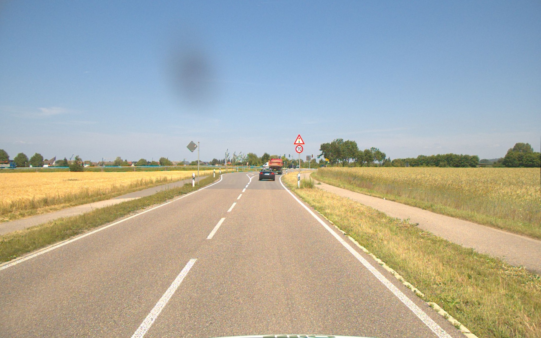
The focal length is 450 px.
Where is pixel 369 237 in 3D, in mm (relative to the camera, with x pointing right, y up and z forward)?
(2101, -1517, 10103)

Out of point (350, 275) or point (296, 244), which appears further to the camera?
point (296, 244)

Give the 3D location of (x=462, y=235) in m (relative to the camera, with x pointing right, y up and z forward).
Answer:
(5.23, -1.85, 12.71)

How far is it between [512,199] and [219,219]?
38.6ft

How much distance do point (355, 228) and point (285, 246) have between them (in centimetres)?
310

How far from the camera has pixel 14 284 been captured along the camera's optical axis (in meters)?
6.02

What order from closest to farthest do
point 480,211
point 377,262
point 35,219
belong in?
point 377,262
point 35,219
point 480,211

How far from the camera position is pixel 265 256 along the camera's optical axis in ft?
25.2

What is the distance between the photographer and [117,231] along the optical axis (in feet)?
35.3

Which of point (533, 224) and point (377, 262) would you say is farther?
point (533, 224)

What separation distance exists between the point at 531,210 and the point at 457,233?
494 centimetres

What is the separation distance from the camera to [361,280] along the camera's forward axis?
624 centimetres

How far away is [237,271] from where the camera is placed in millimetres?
6527

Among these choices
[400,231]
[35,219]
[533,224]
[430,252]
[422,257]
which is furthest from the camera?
[35,219]

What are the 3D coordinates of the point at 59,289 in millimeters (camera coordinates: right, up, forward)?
(-2706, -1472, 5713)

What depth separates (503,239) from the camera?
12.1 metres

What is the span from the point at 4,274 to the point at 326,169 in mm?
65491

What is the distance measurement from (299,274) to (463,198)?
1726cm

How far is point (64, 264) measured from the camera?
7199mm

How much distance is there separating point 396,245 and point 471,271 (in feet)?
5.49

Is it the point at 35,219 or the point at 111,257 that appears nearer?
the point at 111,257

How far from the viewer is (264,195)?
76.7ft

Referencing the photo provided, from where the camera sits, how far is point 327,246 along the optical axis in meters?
8.86
